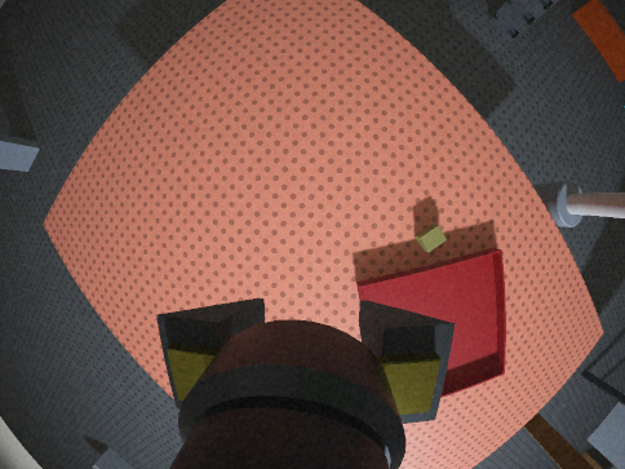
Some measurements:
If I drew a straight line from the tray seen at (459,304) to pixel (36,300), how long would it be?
89.4 inches
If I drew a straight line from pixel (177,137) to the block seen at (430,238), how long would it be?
17.0 inches
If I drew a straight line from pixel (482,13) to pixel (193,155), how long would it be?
64.5 inches
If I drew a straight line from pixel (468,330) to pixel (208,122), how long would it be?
22.0 inches
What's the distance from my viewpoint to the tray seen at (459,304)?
17.0 inches
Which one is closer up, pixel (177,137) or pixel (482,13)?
pixel (177,137)
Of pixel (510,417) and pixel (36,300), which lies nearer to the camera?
pixel (510,417)
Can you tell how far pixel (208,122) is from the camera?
16.8 inches
